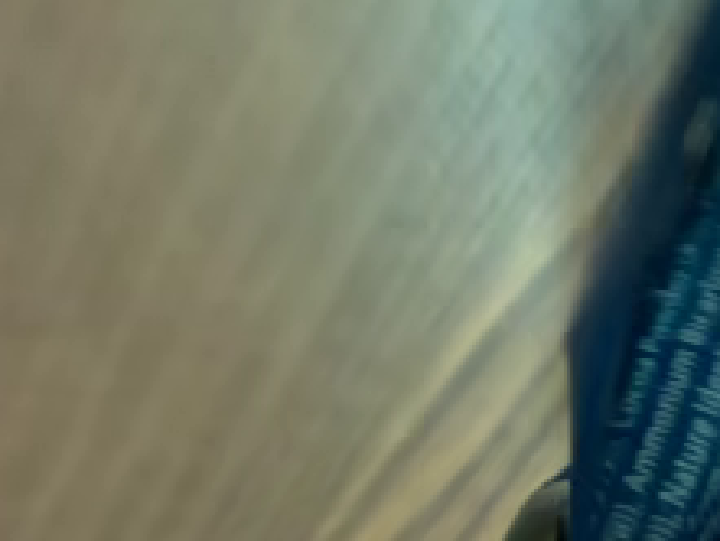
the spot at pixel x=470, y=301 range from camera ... 19.0 cm
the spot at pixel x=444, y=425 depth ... 19.8 cm
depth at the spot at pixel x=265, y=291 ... 20.3 cm
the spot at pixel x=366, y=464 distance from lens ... 20.6 cm
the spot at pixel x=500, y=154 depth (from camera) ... 18.0 cm
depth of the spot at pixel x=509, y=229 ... 18.3 cm
